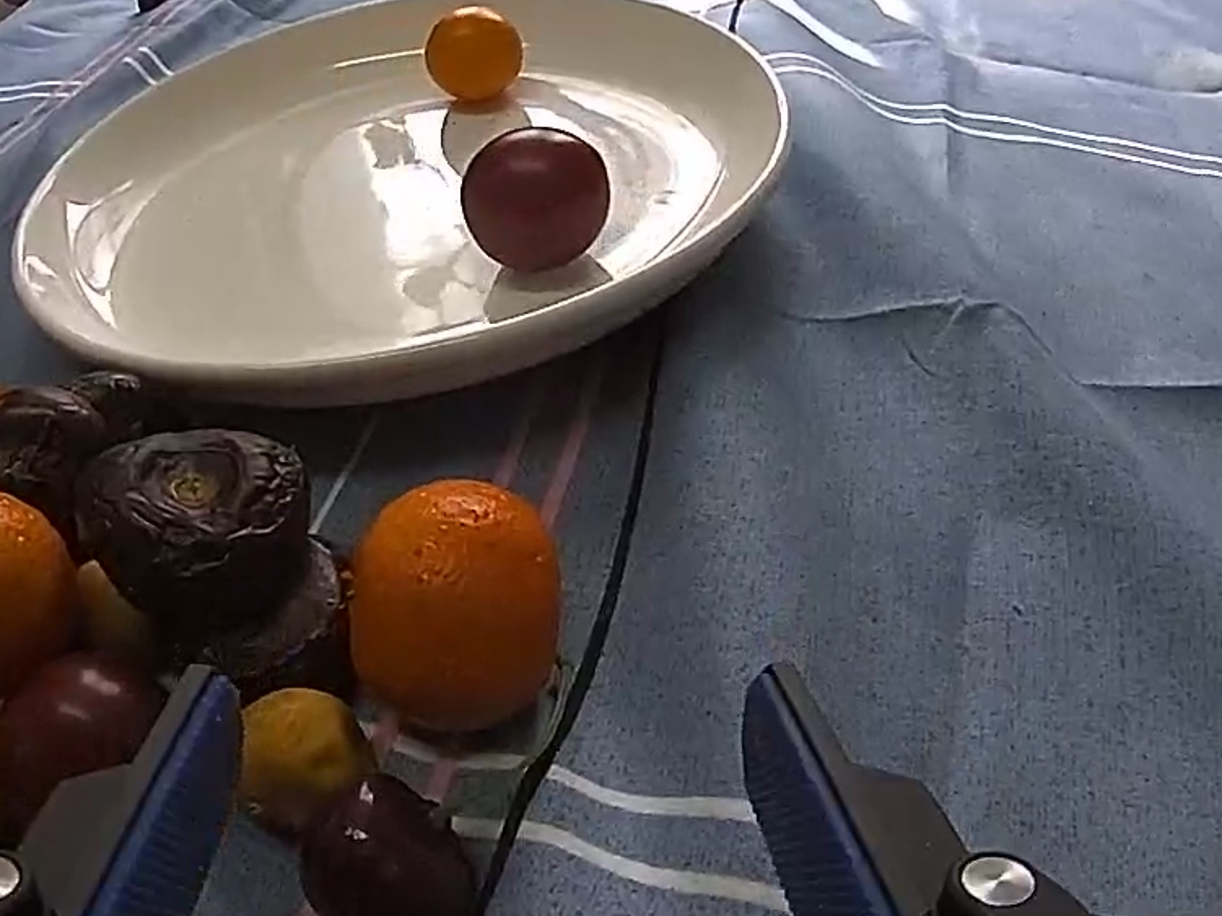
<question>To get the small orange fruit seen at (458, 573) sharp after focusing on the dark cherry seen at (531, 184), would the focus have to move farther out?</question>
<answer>no</answer>
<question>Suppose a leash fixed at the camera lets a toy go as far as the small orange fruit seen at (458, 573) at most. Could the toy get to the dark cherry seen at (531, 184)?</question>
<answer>no</answer>
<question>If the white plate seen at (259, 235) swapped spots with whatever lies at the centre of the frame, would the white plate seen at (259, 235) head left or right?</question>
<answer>right</answer>
